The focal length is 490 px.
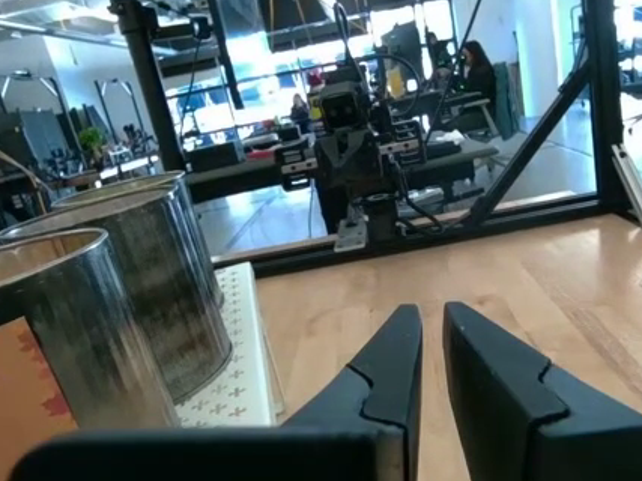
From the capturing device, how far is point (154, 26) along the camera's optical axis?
116.1 cm

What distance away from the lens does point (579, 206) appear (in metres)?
0.720

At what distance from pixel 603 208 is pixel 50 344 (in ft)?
2.540

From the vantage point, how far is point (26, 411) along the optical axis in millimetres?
125

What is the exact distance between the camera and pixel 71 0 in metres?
4.757

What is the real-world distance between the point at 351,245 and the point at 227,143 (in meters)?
0.541

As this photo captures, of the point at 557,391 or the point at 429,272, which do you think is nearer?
the point at 557,391

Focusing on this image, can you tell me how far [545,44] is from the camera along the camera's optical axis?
427.6 centimetres

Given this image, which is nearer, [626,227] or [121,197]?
[121,197]

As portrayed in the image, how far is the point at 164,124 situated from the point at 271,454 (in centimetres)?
122.1

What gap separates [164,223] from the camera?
0.717ft

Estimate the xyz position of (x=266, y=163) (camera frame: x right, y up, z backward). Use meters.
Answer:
(-0.123, 0.182, -1.164)

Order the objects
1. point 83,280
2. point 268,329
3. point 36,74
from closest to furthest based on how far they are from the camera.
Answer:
point 83,280 < point 268,329 < point 36,74

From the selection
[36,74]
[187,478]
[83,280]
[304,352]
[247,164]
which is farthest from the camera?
[36,74]

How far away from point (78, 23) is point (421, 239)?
5232mm

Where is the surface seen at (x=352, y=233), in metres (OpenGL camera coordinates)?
(0.056, 0.012, -0.842)

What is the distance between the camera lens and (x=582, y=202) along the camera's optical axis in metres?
0.731

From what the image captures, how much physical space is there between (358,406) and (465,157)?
1133 mm

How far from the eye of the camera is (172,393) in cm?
22.4

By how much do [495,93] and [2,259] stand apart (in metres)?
4.821

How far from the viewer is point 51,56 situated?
16.452 ft

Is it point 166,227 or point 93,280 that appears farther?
point 166,227

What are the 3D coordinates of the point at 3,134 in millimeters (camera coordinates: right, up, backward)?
(-2933, 991, -4874)
